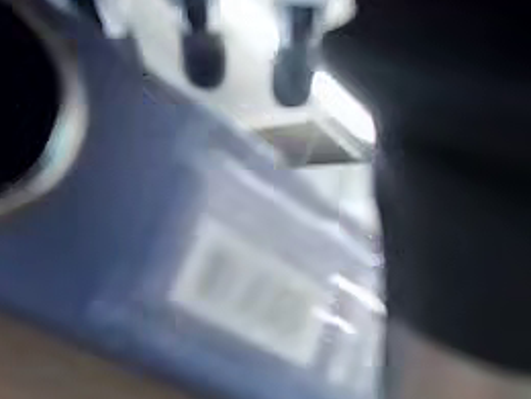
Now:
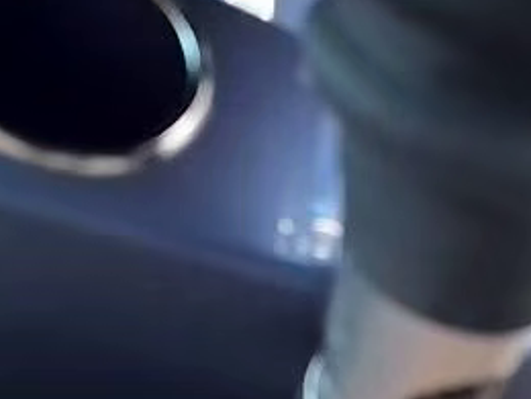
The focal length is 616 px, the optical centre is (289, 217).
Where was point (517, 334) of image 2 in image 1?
on the gripper
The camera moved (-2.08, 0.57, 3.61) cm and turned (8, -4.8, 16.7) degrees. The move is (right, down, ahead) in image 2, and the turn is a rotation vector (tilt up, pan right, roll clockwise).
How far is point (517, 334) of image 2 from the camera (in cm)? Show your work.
In image 1: it moves with the camera, so can't triangulate
Depth by eye ≈ 7.3 cm
